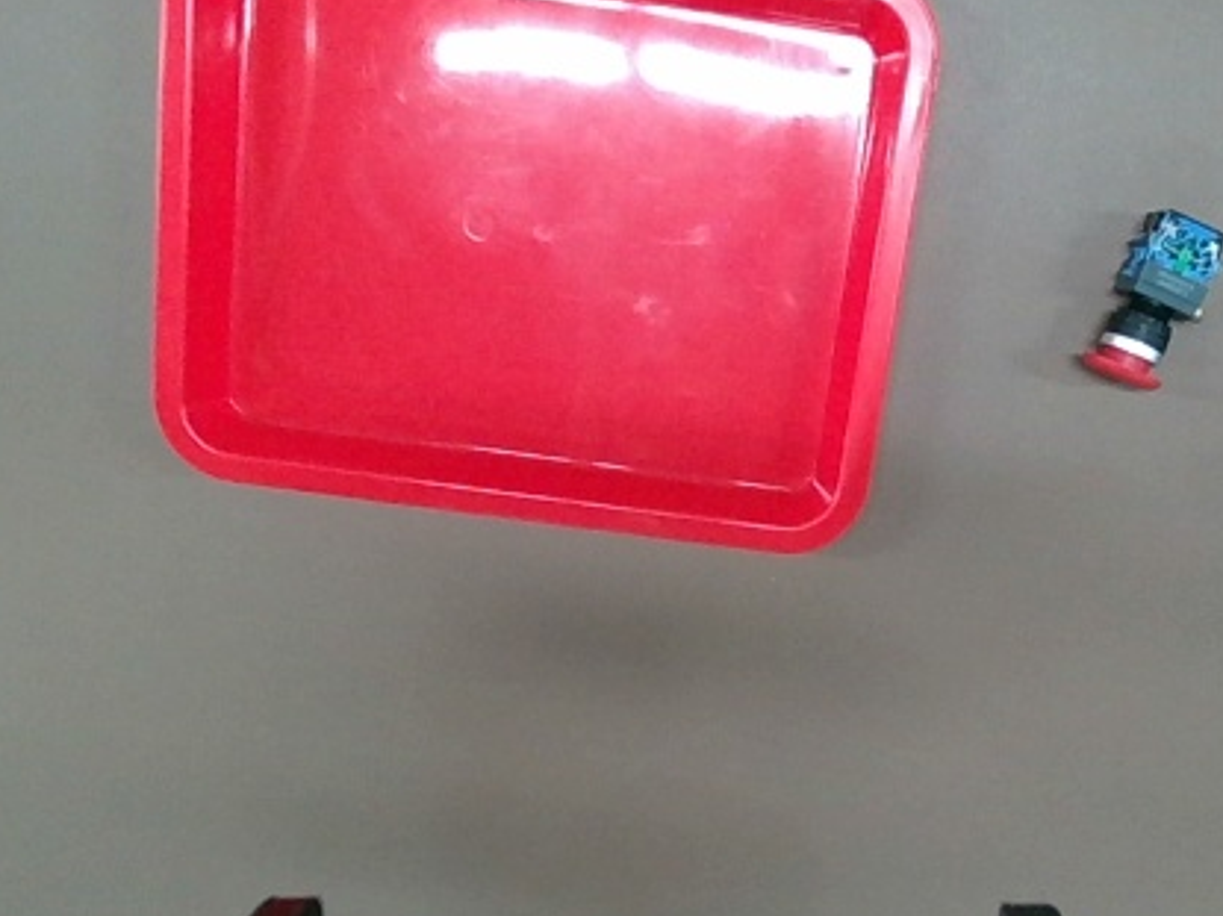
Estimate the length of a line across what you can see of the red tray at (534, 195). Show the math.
Actual size ≈ 32.9 cm
Edges: (161, 163), (901, 272)
Apparent size = √((901 - 161)² + (272 - 163)²) = 748 px
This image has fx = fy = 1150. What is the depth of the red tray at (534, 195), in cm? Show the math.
Depth = focal length · actual size / apparent size = 1150 · 32.9 / 748 = 50.6 cm
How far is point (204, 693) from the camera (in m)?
0.582
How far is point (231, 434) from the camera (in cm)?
53.5
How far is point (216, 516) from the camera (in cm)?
56.0
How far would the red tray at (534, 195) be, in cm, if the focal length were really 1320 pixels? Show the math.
Depth = focal length · actual size / apparent size = 1320 · 32.9 / 748 = 58.1 cm
